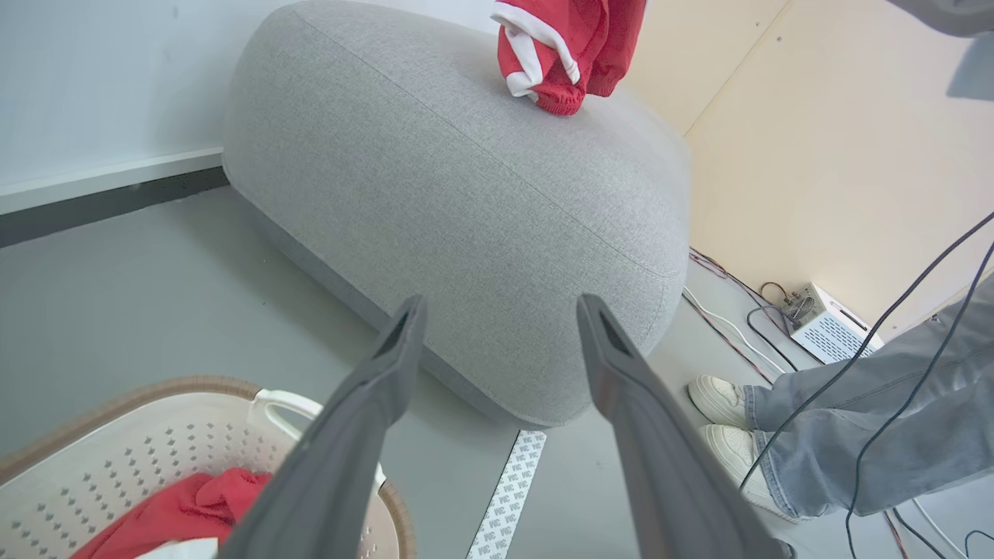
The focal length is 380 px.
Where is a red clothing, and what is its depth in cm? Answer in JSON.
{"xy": [568, 39], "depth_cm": 39.3}
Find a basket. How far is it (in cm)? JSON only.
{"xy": [198, 424], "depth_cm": 27.4}
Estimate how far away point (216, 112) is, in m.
0.496
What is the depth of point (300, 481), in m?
0.059
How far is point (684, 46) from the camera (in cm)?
117.2
